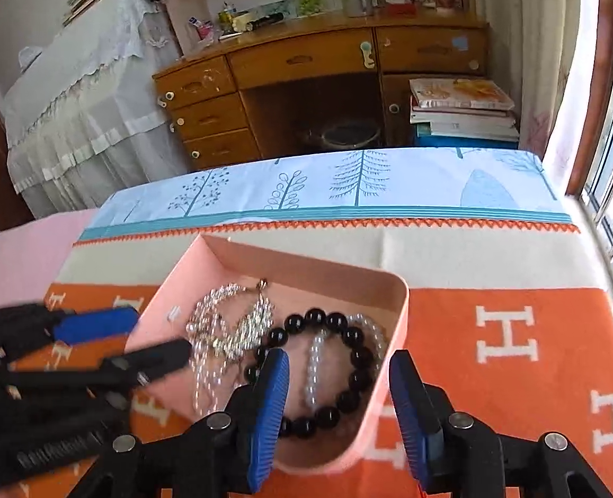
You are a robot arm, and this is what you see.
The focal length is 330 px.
pixel (394, 213)–pixel (311, 24) distance (inches) = 40
viewer distance to pixel (248, 251) (inches) = 10
farther target (pixel (432, 267), pixel (453, 53)) = pixel (453, 53)
pixel (432, 267) ↔ pixel (393, 476) distance (inches) = 6
pixel (568, 251) vs pixel (311, 24) nearer camera = pixel (568, 251)
pixel (394, 213) depth (inches) = 12
